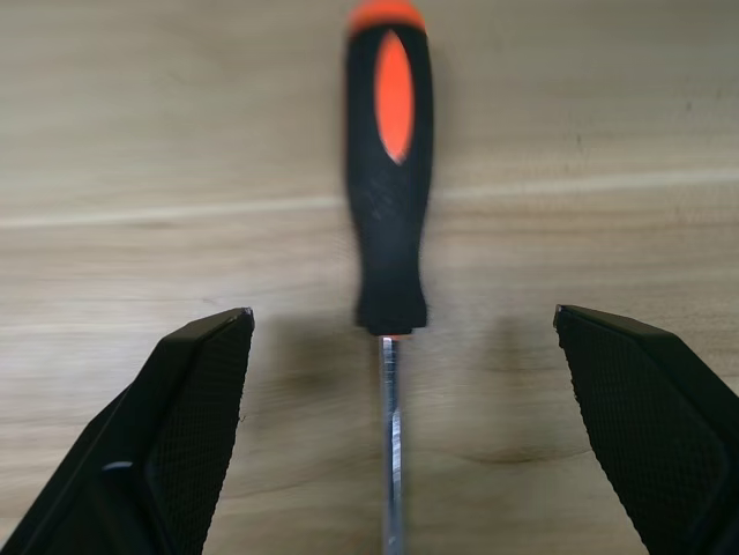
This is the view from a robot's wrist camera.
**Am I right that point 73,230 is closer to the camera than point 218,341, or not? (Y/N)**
N

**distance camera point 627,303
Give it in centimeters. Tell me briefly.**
Depth: 13.0 centimeters.

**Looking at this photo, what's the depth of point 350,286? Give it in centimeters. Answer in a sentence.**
Point 350,286 sits about 13.1 centimeters away.

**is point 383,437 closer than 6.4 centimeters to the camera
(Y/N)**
N

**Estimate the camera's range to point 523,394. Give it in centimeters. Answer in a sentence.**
It's roughly 12.4 centimeters from the lens.

